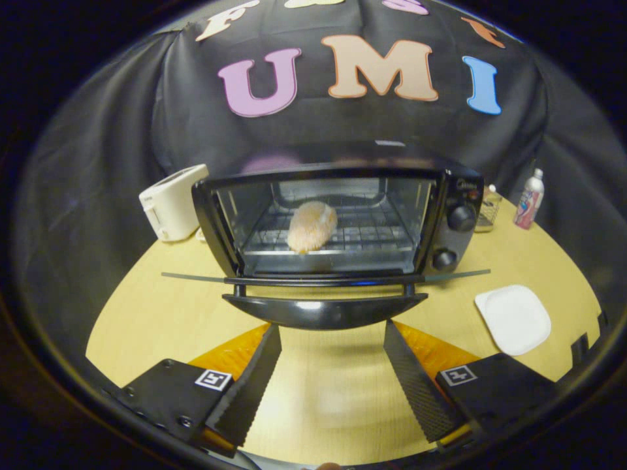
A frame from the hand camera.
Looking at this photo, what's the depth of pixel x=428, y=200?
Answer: 210 millimetres
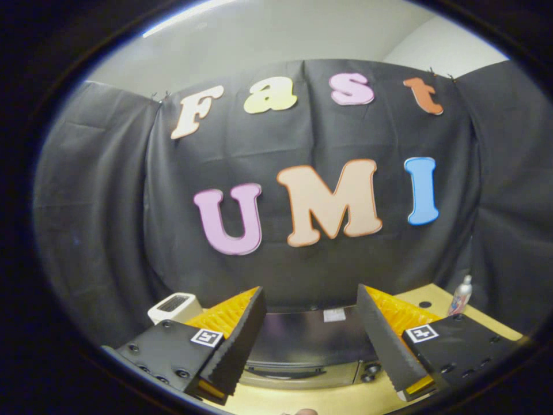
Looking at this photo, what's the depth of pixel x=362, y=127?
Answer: 587 millimetres
